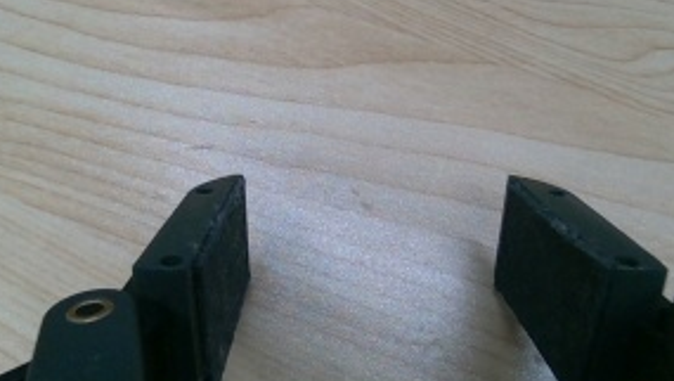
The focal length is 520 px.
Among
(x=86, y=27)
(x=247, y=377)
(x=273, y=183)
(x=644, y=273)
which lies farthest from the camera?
(x=86, y=27)

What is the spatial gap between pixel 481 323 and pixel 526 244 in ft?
0.09

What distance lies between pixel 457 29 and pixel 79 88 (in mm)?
104

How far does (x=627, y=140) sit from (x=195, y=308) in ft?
0.37

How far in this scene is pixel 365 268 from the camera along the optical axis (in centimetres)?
11.1

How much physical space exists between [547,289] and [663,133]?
7.7 centimetres

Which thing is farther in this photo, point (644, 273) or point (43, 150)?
point (43, 150)

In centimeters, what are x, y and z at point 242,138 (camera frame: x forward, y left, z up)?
(12.7, 2.3, 1.3)

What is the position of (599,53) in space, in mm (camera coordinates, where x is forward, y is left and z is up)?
(143, -73, 38)

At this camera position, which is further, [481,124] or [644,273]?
[481,124]

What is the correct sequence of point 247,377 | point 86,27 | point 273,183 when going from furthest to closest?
point 86,27 > point 273,183 > point 247,377

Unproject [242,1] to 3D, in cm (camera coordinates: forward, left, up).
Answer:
(15.1, 2.8, 5.5)

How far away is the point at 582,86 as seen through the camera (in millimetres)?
137

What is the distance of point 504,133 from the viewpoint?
12.9 cm

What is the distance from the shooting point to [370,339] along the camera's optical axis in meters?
0.10

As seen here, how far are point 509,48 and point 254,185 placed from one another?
0.264 feet

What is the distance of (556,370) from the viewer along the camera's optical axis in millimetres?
77

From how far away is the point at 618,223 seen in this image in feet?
0.38

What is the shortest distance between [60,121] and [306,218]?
0.224 feet

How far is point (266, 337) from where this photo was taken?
0.10 m

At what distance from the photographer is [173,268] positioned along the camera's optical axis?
65mm

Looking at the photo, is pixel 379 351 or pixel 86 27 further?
pixel 86 27

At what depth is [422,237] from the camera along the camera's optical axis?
11.5 cm
